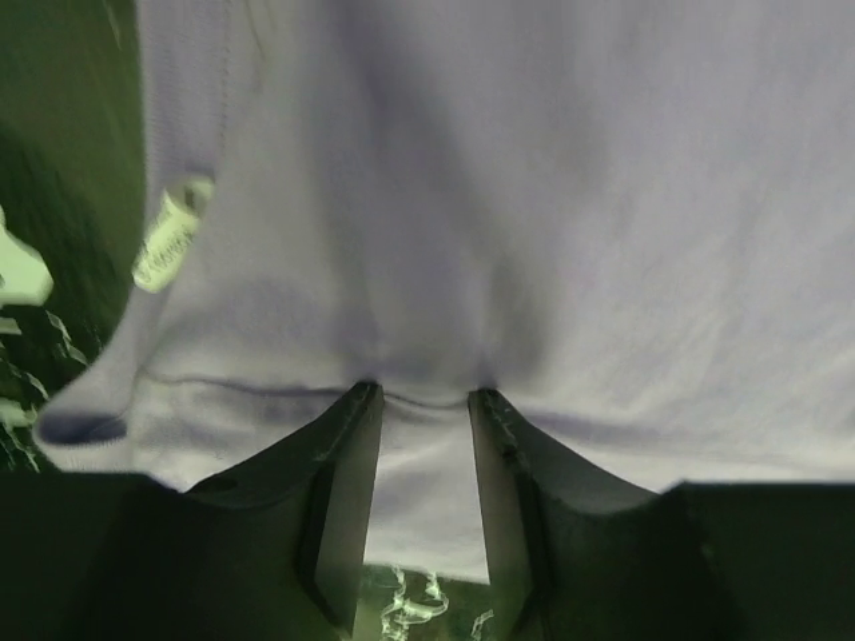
How far does the hand have to reach forward to get level with the cloth located at 575,206? Use centimetres.
1.3 cm forward.

Does the end effector have to travel left to line up with the cloth located at 575,206? Answer yes or no.
No.

